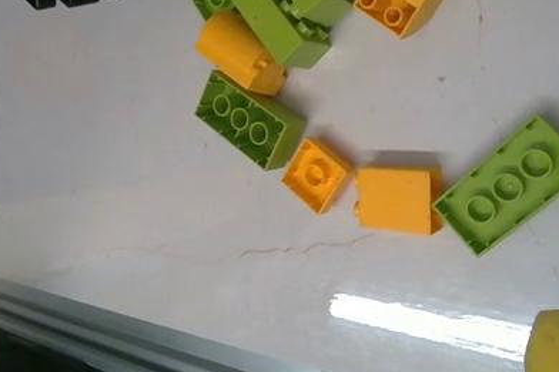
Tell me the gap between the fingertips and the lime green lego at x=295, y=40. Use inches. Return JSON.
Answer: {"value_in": 8.3}
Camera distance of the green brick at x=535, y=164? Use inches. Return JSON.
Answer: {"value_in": 9.6}
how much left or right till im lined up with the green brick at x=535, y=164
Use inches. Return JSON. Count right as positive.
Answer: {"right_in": 4.8}
